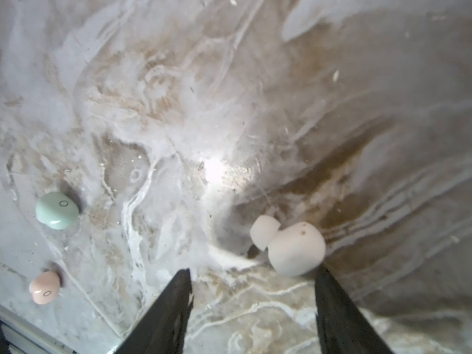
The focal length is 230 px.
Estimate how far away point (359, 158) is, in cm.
7.7
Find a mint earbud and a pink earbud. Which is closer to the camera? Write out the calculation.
Mint earbud: at (56, 210), depth: about 12.6 cm
Pink earbud: at (45, 287), depth: about 15.8 cm
Comparison: 12.6 < 15.8
Closer to the camera: mint earbud
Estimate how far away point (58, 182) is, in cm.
13.7
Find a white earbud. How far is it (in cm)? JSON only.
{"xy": [296, 249], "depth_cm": 9.1}
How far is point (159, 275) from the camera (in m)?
0.130
